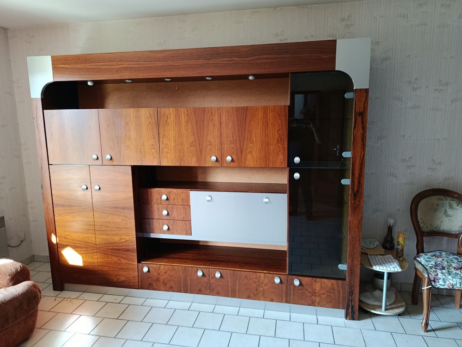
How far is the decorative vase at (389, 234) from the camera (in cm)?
272.5
